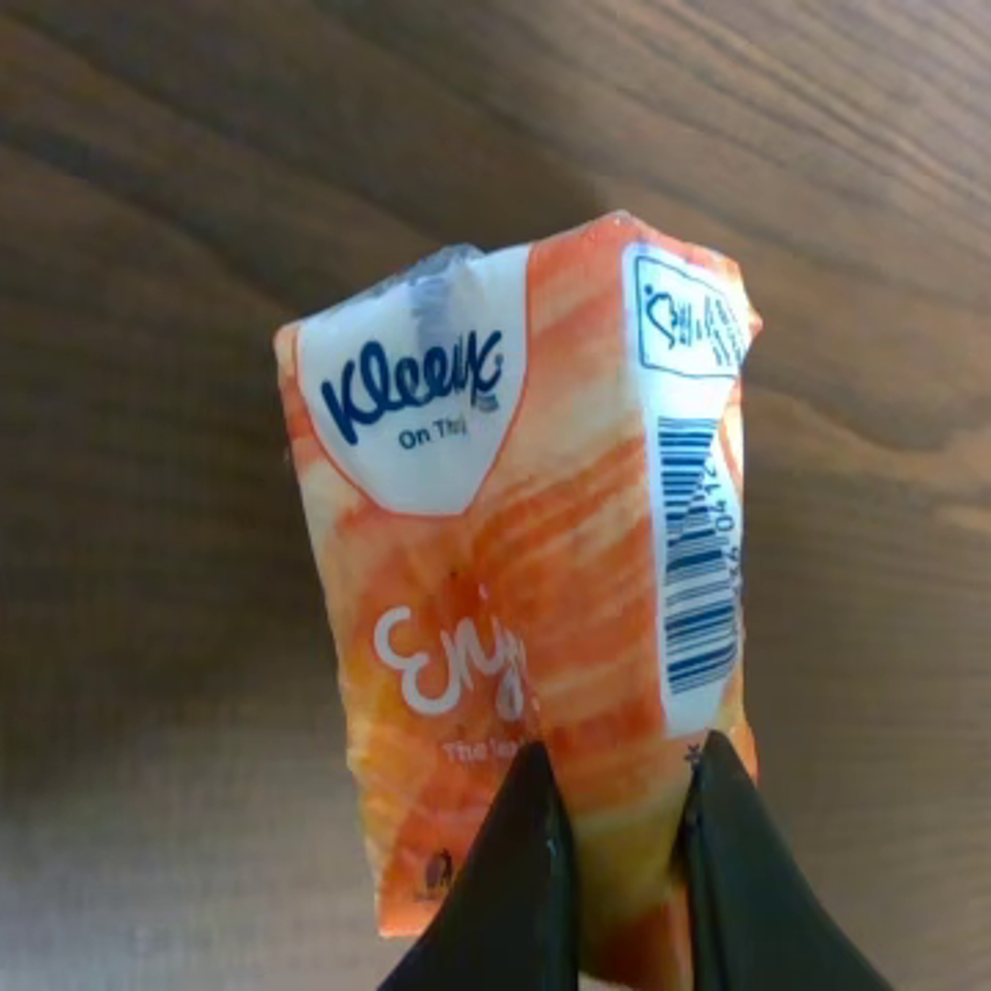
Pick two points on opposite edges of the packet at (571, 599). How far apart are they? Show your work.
True span ≈ 4.4 cm
Opposite edges: (330, 598), (740, 600)
Span in pixels = √((740 − 330)² + (600 − 598)²) = 410 px
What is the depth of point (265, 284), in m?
0.13
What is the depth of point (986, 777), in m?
0.23
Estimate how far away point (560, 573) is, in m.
0.08
